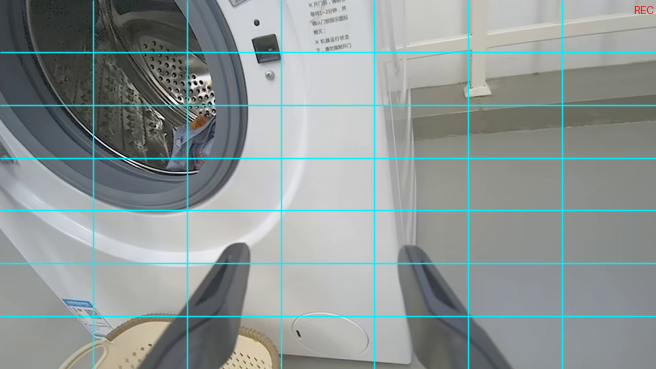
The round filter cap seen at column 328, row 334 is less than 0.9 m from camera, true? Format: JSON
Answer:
{"answer": true}
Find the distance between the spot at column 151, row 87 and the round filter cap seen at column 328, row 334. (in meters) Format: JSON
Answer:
{"answer_m": 0.548}
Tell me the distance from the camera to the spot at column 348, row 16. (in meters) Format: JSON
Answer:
{"answer_m": 0.278}
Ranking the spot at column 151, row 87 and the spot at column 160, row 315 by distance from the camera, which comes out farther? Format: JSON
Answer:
{"answer": "spot at column 151, row 87"}
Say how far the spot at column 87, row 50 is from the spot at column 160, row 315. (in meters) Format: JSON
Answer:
{"answer_m": 0.440}
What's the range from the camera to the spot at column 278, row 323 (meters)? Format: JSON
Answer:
{"answer_m": 0.495}
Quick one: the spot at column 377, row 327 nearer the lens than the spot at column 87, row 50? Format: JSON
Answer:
{"answer": true}
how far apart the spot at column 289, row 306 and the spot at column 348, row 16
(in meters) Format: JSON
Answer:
{"answer_m": 0.343}
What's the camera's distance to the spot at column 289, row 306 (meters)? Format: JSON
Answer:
{"answer_m": 0.471}
